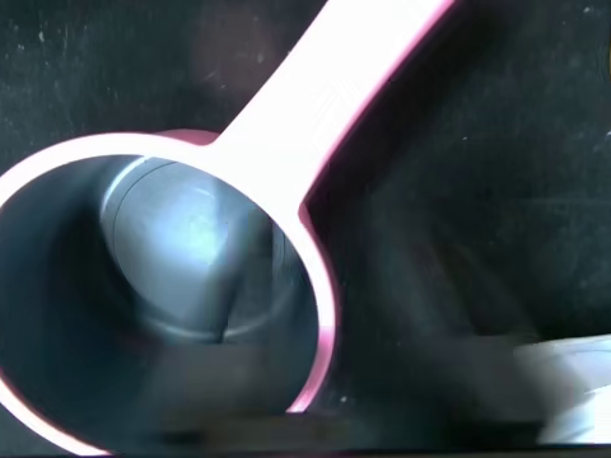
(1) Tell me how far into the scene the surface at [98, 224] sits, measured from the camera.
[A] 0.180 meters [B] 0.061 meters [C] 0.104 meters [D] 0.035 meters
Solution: C
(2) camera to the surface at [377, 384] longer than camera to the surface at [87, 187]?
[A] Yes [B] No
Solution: A
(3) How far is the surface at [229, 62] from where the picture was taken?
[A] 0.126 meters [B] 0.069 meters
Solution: A
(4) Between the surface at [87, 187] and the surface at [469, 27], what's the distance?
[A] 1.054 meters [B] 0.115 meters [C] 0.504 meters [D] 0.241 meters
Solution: B
